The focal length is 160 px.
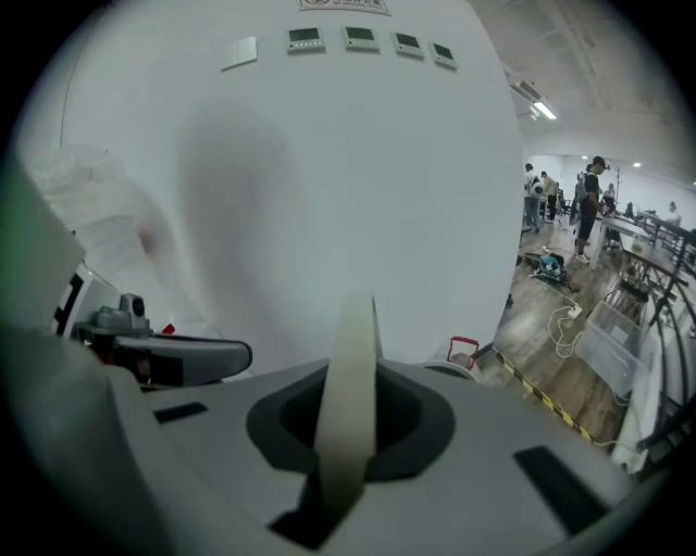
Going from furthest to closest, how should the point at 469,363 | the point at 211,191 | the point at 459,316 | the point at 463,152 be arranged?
the point at 459,316
the point at 469,363
the point at 463,152
the point at 211,191

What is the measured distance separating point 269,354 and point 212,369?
1.439 ft

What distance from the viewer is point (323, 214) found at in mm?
337

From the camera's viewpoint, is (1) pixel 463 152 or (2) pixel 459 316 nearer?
(1) pixel 463 152

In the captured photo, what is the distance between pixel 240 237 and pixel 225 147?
7.66 inches

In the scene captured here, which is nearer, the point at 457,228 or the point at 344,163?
the point at 344,163

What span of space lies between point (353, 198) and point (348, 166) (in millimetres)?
69

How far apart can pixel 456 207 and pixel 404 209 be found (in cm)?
18.1

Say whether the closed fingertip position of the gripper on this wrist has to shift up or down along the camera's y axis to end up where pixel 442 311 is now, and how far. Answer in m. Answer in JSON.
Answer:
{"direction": "down", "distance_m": 0.070}

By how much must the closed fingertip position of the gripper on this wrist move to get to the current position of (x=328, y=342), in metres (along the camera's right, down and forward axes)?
(-0.069, 0.148, 0.386)

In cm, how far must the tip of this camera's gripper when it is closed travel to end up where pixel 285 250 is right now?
30.3

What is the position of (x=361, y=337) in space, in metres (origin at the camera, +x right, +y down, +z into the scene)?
(0.005, 0.036, 0.096)

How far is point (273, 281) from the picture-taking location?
1.207ft

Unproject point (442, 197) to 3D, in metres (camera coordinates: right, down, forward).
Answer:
(0.242, -0.223, 0.386)

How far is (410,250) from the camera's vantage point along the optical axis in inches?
16.85

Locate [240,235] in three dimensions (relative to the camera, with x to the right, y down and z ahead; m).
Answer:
(-0.242, -0.095, 0.306)

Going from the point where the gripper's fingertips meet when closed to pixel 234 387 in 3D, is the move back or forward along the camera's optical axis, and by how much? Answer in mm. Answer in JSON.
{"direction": "back", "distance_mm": 55}

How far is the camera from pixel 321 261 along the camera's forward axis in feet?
1.244

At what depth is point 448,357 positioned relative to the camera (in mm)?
513

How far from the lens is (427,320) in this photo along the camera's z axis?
22.42 inches

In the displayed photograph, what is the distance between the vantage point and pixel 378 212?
14.38 inches

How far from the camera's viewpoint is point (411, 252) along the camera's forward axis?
43.2 cm

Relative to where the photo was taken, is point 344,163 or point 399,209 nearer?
point 344,163

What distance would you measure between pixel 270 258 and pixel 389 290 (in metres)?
0.328

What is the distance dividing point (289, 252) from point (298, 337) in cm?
25.4

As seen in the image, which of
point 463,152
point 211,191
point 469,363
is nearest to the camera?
point 211,191

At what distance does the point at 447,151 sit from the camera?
0.335 m
